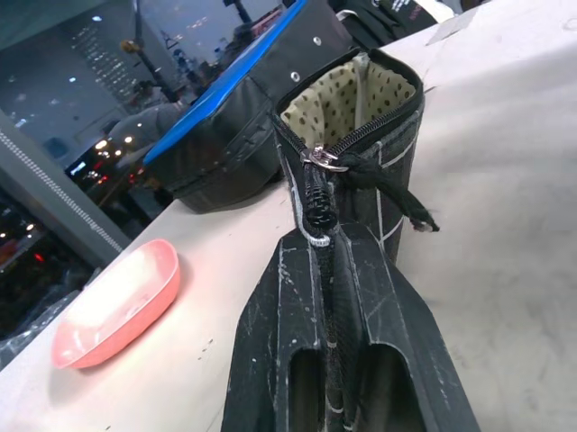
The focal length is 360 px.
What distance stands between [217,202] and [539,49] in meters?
0.390

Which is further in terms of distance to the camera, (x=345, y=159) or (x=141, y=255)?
(x=141, y=255)

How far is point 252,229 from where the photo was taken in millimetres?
388

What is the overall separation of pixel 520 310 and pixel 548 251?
0.123 feet

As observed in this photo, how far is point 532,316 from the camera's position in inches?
6.25

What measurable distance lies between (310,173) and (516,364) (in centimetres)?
12.5

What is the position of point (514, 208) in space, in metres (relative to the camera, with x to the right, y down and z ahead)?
(0.133, -0.007, 0.210)

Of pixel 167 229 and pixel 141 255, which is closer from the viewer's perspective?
pixel 141 255

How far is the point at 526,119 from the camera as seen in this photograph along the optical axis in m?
0.270

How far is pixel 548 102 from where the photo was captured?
27.1 centimetres

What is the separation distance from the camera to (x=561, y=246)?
176 millimetres

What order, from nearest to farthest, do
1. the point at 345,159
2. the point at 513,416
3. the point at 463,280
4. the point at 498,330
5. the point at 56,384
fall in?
1. the point at 345,159
2. the point at 513,416
3. the point at 498,330
4. the point at 463,280
5. the point at 56,384

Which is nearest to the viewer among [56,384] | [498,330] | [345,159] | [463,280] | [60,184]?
[345,159]

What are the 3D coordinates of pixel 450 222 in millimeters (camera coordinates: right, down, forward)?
(103, 2, 228)

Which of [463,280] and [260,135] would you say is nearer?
[463,280]

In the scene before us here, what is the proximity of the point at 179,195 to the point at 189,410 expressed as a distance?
1.070ft

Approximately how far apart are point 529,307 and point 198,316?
9.79 inches

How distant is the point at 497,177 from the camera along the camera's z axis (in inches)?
9.35

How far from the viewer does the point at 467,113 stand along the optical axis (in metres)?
0.324

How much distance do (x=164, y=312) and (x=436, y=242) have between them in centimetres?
26.3

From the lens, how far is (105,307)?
38.6 cm

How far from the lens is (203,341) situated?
283 mm

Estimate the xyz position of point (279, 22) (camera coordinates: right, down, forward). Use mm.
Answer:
(-16, -294, 522)
